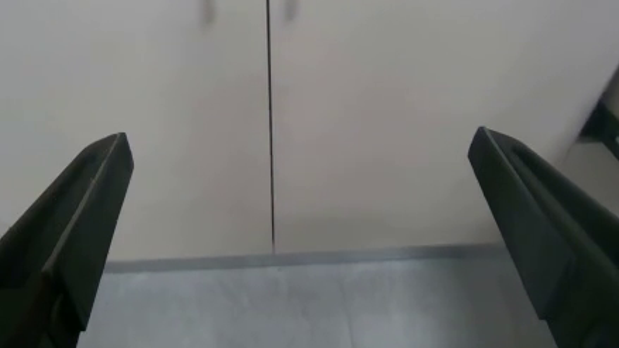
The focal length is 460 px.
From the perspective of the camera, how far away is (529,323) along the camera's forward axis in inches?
31.92

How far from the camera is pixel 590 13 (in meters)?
0.49

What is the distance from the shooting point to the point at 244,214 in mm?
658

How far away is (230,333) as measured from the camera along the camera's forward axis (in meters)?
0.77

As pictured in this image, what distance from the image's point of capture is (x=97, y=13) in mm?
406

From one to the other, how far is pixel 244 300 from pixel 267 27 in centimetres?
52.8

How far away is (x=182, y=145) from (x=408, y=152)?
28.8 cm

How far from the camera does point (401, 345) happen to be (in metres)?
0.77

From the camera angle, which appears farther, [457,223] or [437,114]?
[457,223]

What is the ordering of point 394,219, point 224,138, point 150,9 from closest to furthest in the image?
point 150,9, point 224,138, point 394,219

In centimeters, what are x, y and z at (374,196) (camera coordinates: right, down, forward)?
(9.1, 3.1, 66.3)

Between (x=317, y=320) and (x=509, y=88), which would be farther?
(x=317, y=320)

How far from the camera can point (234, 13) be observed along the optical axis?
43.0 centimetres

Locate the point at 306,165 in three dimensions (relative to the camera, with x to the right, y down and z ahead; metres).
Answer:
(-0.005, -0.012, 0.599)

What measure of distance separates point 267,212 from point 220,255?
0.13 m

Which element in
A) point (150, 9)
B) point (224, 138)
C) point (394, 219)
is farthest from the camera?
point (394, 219)

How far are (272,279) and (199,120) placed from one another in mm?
424

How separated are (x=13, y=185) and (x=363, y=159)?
17.68 inches

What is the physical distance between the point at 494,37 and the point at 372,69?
129mm

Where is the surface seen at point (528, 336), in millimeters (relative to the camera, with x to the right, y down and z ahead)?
(362, 270, 794)

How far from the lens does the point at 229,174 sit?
0.59m

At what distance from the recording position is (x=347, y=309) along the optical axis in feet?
2.68

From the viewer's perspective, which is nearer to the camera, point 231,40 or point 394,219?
point 231,40
